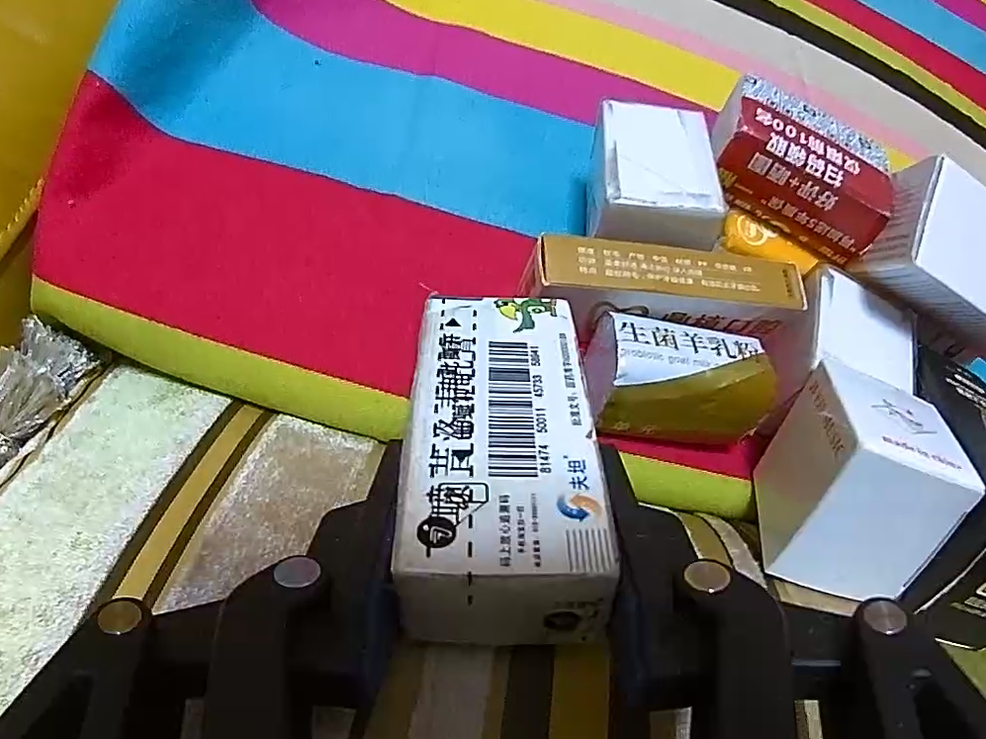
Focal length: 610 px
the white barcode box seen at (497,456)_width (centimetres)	3.3
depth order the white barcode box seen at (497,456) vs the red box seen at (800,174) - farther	red box
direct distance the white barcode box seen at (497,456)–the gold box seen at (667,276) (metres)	0.075
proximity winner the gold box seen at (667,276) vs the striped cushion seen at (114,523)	striped cushion
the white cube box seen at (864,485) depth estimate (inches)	4.1
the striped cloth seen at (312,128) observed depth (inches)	7.7
